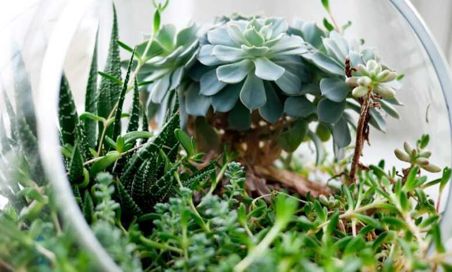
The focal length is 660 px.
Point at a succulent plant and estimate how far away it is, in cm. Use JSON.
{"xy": [249, 68], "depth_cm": 37.9}
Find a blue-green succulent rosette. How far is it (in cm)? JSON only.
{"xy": [335, 81], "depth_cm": 37.8}
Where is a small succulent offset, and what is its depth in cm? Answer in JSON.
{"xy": [168, 63], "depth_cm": 40.1}
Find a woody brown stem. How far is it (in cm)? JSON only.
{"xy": [360, 137], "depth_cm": 36.1}
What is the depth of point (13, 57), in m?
0.336
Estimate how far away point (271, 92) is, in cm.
39.0
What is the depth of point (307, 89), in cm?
38.6
